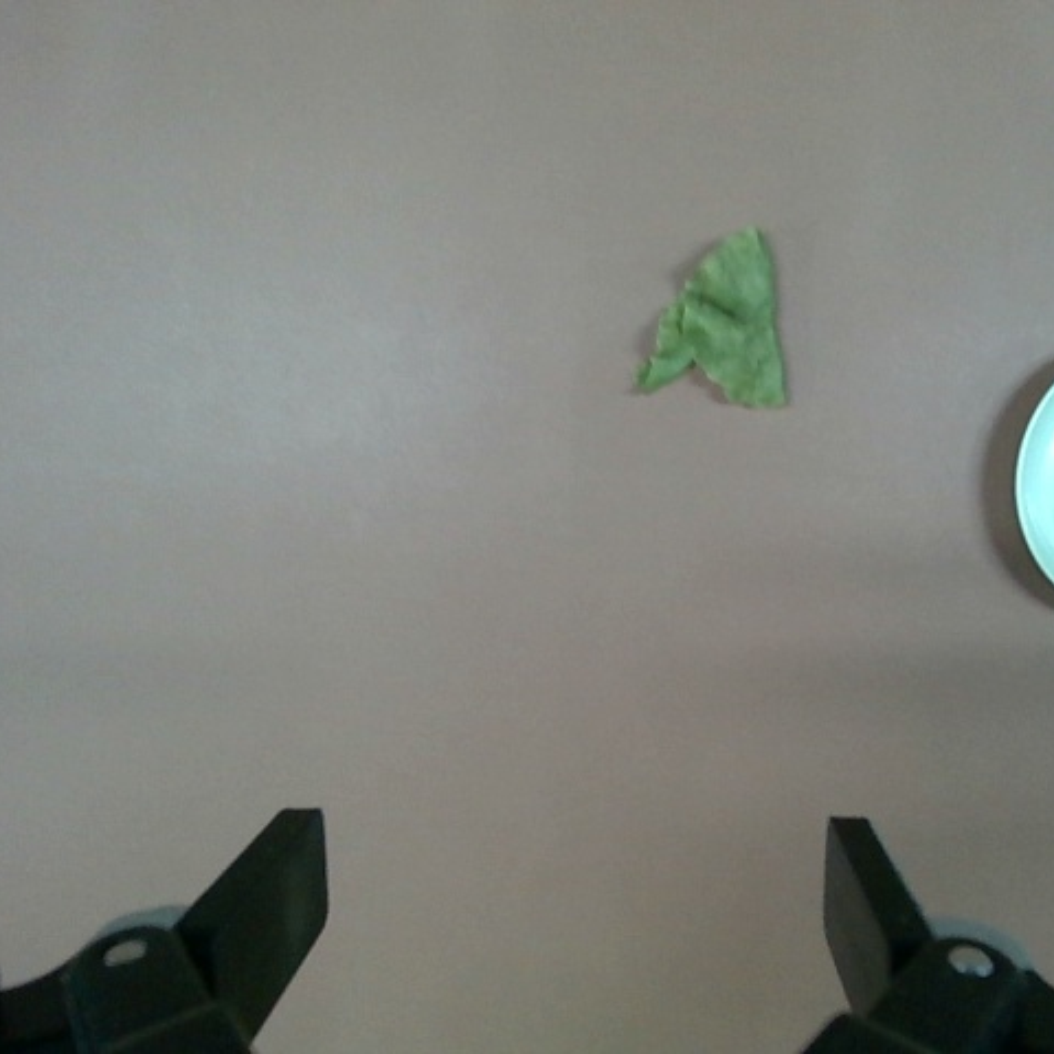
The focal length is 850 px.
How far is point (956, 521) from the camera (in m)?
0.597
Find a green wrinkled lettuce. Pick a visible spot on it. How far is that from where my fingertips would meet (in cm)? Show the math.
Where the fingertips would meet: at (577, 858), depth ≈ 16.4 cm
Green wrinkled lettuce: at (719, 328), depth ≈ 55.9 cm
Forward = object depth - fingertip depth = 55.9 - 16.4 = 39.5 cm
Right of the fingertips ≈ 6.8 cm
Down from the fingertips ≈ -19.9 cm
Distance = √(forward² + right² + down²) = √(39.5² + 6.8² + (-19.9)²) = 44.7 cm
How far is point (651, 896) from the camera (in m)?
0.617
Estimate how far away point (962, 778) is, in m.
0.614
